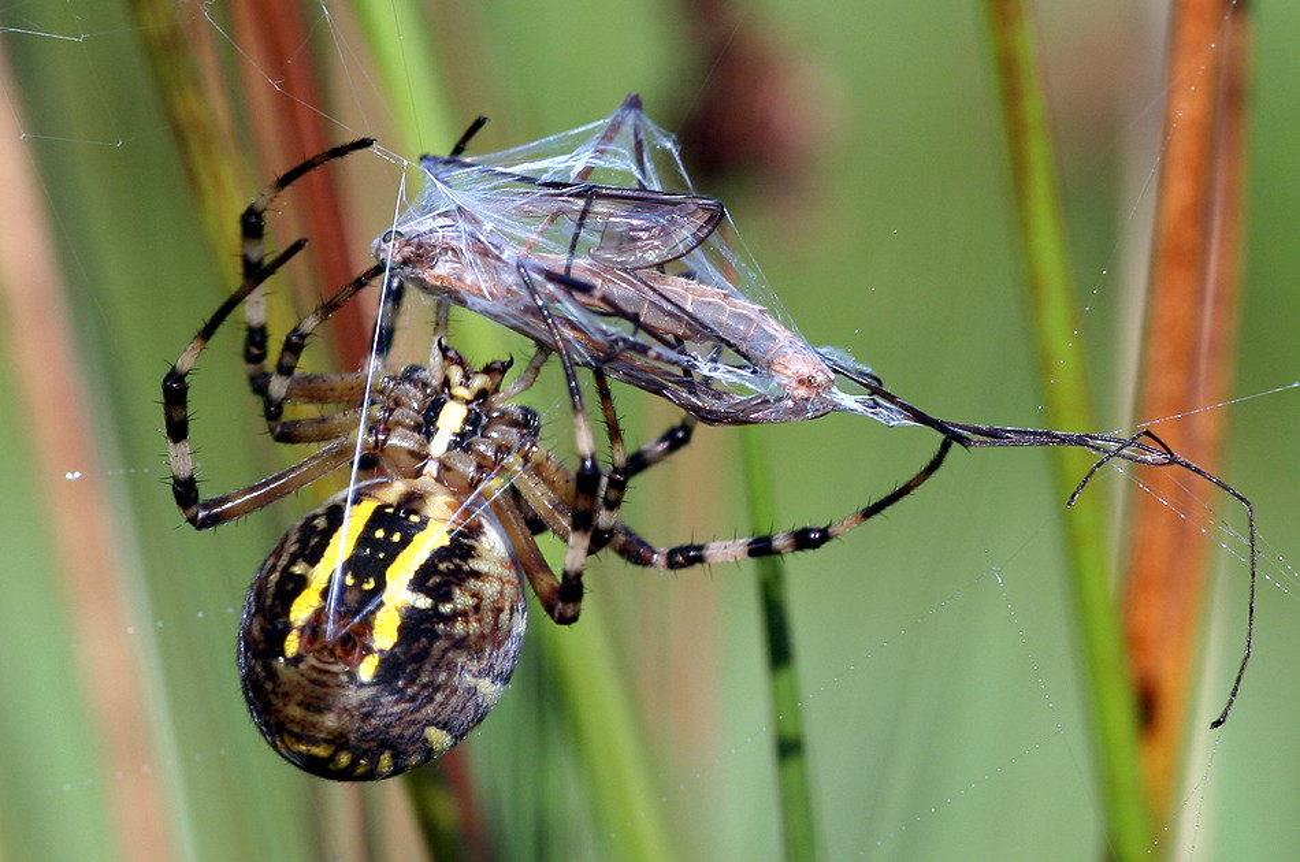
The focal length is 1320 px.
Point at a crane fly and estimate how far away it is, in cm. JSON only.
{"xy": [667, 293], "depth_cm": 4.9}
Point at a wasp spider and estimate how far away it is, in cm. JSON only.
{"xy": [415, 530], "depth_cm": 5.2}
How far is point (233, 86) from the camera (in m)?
0.05
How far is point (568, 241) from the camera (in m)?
0.05
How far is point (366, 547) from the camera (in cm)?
5.1
